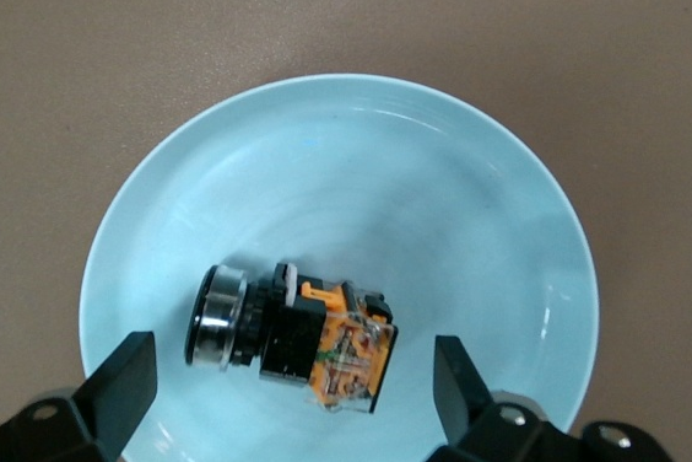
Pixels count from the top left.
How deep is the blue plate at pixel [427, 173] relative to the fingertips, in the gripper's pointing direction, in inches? ~0.9in
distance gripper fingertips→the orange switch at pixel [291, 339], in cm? ~1.0cm
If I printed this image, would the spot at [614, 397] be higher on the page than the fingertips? no
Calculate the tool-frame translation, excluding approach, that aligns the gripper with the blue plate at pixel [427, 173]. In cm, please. right: 4.8cm and up: 5.8cm
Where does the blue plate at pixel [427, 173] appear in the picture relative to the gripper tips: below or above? above
